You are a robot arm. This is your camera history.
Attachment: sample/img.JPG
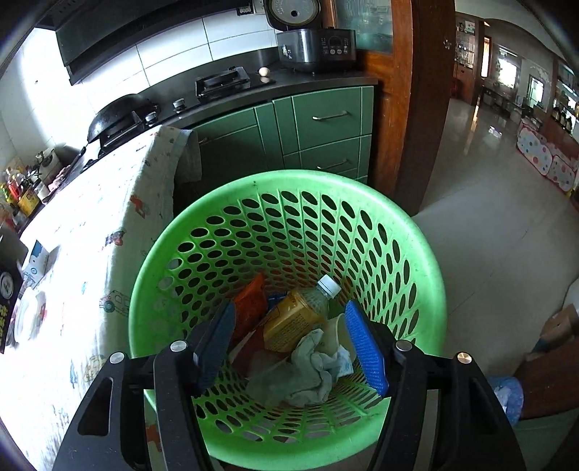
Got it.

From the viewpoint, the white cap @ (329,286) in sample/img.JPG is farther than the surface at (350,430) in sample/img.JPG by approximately 182 mm.
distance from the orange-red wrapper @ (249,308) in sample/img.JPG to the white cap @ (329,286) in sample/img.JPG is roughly 112 mm
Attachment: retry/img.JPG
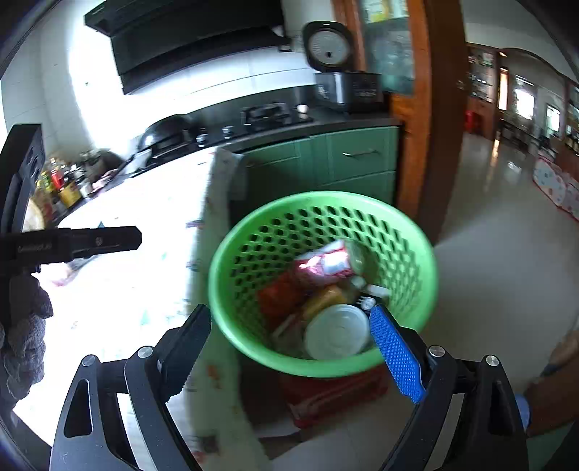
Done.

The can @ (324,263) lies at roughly 340 mm from the camera.
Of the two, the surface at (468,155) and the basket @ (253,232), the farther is the surface at (468,155).
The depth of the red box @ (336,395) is 405 mm.
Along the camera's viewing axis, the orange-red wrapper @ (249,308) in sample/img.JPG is 298 mm out.
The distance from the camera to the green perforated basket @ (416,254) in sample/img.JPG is 163 mm.
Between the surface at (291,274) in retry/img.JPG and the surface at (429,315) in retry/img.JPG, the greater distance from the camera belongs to the surface at (291,274) in retry/img.JPG.
